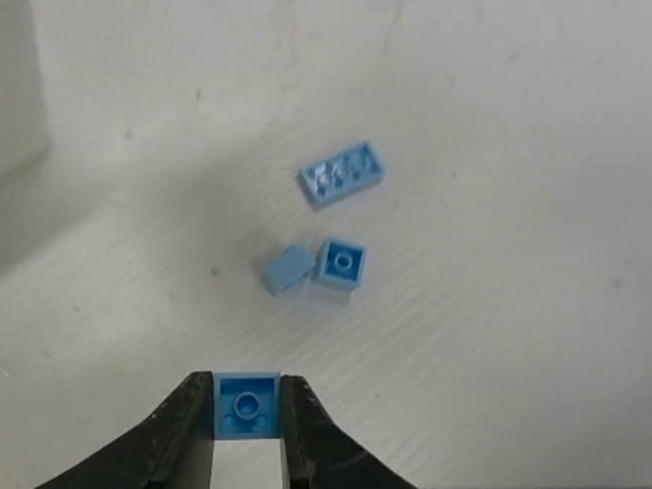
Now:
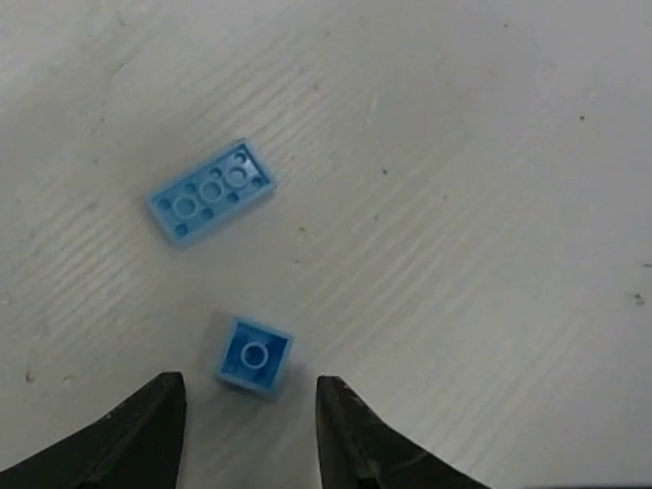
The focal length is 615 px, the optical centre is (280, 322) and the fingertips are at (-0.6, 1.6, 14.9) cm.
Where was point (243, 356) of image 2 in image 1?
[336, 261]
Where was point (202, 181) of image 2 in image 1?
[339, 162]
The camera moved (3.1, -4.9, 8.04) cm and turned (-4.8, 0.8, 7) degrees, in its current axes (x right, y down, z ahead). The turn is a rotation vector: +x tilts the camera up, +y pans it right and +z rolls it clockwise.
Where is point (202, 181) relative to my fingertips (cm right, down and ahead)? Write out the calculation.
Match in image 1: (339, 162)
Lens distortion: small
Corrected for the turn = (339, 162) rotated by (4.8, -0.8, -7) degrees = (308, 100)
Shift in x = 308 − 202 = 106 px
Pixels from centre = 308 − 280 = 28 px
Depth = (focal length × move right − pixels from centre × move ahead) ÷ shift = (615 × 3.1 − 28 × 8.04) ÷ 106 = (1906.5 − 225.12) ÷ 106 = 1681.38 ÷ 106 = 15.9 cm
Right of the camera = (x − centre x) × depth ÷ focal length = (202 − 280) × 15.9 ÷ 615 = -2.0 cm
Down from the camera = (y − centre y) × depth ÷ focal length = (181 − 322) × 15.9 ÷ 615 = -3.6 cm
From the fingertips = (right, down, depth) − fingertips = (-2.0, -3.6, 15.9) − (-0.6, 1.6, 14.9) = (-1.4, -5.2, 1.0) cm
Would closing now pinch that exact spot? no
